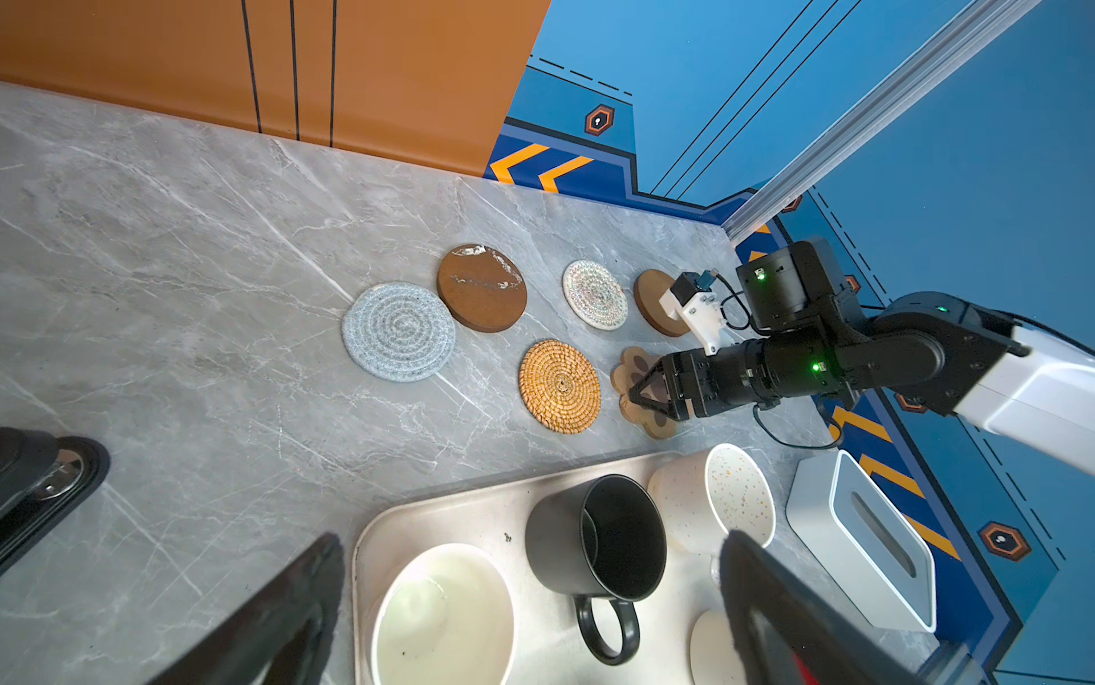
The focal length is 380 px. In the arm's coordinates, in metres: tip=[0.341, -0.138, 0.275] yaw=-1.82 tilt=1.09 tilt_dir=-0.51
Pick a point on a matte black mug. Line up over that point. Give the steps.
Matte black mug: at (595, 534)
Spot straight below the gripper: (404, 581)
Offset right in the image: about 0.193 m
Offset up in the image: about 0.041 m
Image right, in the arm's axes = (cos(yaw), sin(yaw)) = (cos(-1.82), sin(-1.82)) = (-0.247, -0.969)
Image up, in the arm's axes = (-sin(yaw), cos(yaw)) = (0.969, -0.247)
Move = offset right * image right + offset up * image up = 0.193 * (-0.247, -0.969) + 0.041 * (0.969, -0.247) = (-0.008, -0.197) m
Target = tip + move = (0.341, -0.138) + (-0.008, -0.197) = (0.333, -0.335) m
Distance to move = sqrt((-0.008)^2 + (-0.197)^2) = 0.197 m
Lined up before the move (within 0.02 m)? 0.197 >= 0.02, so no
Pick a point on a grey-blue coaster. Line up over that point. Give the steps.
Grey-blue coaster: at (397, 324)
Spot straight below the gripper: (404, 581)
Offset right in the image: about -0.026 m
Offset up in the image: about 0.210 m
Image right, in the arm's axes = (cos(yaw), sin(yaw)) = (cos(-1.82), sin(-1.82)) = (-0.247, -0.969)
Image up, in the arm's axes = (-sin(yaw), cos(yaw)) = (0.969, -0.247)
Move = offset right * image right + offset up * image up = -0.026 * (-0.247, -0.969) + 0.210 * (0.969, -0.247) = (0.210, -0.027) m
Target = tip + move = (0.341, -0.138) + (0.210, -0.027) = (0.551, -0.165) m
Distance to move = sqrt(0.210^2 + (-0.027)^2) = 0.212 m
Lined up before the move (within 0.02 m)? 0.212 >= 0.02, so no
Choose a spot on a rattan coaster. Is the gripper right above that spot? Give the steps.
Rattan coaster: at (560, 386)
Spot straight below the gripper: (404, 581)
Offset right in the image: about 0.161 m
Offset up in the image: about 0.183 m
Image right, in the arm's axes = (cos(yaw), sin(yaw)) = (cos(-1.82), sin(-1.82)) = (-0.247, -0.969)
Image up, in the arm's axes = (-sin(yaw), cos(yaw)) = (0.969, -0.247)
Move = offset right * image right + offset up * image up = 0.161 * (-0.247, -0.969) + 0.183 * (0.969, -0.247) = (0.138, -0.201) m
Target = tip + move = (0.341, -0.138) + (0.138, -0.201) = (0.479, -0.339) m
Distance to move = sqrt(0.138^2 + (-0.201)^2) = 0.244 m
Lined up (within 0.02 m)? 0.244 >= 0.02, so no
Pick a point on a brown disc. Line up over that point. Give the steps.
Brown disc: at (481, 283)
Spot straight below the gripper: (404, 581)
Offset right in the image: about 0.055 m
Offset up in the image: about 0.282 m
Image right, in the arm's axes = (cos(yaw), sin(yaw)) = (cos(-1.82), sin(-1.82)) = (-0.247, -0.969)
Image up, in the arm's axes = (-sin(yaw), cos(yaw)) = (0.969, -0.247)
Move = offset right * image right + offset up * image up = 0.055 * (-0.247, -0.969) + 0.282 * (0.969, -0.247) = (0.260, -0.123) m
Target = tip + move = (0.341, -0.138) + (0.260, -0.123) = (0.601, -0.261) m
Distance to move = sqrt(0.260^2 + (-0.123)^2) = 0.288 m
Lined up before the move (within 0.02 m)? 0.288 >= 0.02, so no
